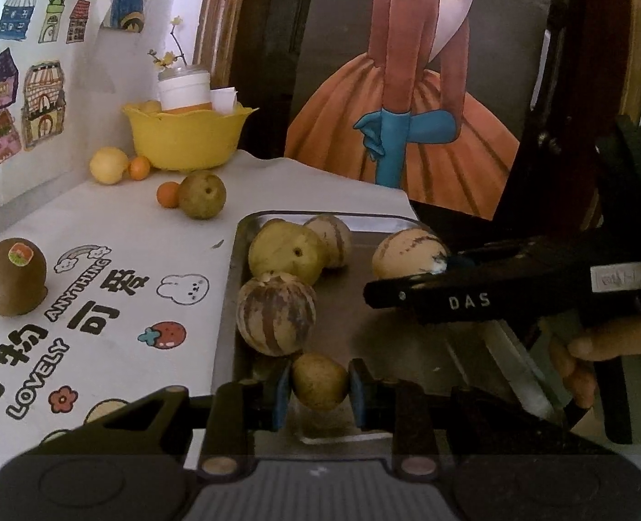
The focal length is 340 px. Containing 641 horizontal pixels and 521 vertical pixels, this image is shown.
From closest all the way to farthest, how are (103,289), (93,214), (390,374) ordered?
(390,374), (103,289), (93,214)

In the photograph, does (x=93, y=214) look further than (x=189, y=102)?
No

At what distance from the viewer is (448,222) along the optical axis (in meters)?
0.886

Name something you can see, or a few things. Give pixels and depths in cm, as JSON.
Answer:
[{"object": "small brown fruit", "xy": [320, 381], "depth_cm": 13.1}]

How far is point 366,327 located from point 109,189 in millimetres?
380

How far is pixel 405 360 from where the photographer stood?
211mm

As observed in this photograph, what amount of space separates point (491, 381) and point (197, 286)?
0.225 metres

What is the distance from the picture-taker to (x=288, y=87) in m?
0.743

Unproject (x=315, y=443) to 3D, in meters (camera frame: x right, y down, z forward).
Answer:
(-0.002, 0.090, 0.150)

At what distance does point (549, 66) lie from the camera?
642 millimetres

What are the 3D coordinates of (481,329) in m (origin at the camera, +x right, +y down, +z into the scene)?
(0.126, 0.052, 0.240)

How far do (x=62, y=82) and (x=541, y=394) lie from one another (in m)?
0.570

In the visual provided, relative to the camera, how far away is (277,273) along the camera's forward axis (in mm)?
203

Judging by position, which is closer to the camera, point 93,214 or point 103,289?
point 103,289

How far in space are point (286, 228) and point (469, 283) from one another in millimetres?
133

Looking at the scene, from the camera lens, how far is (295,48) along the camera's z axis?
0.694 m

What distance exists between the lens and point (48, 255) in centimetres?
24.0

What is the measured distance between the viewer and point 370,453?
0.147 meters
